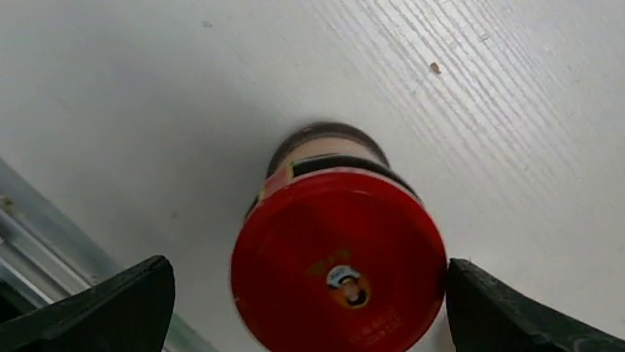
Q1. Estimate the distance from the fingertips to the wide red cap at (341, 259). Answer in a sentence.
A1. Measured from the fingertips, the wide red cap at (341, 259) is 1.2 cm away.

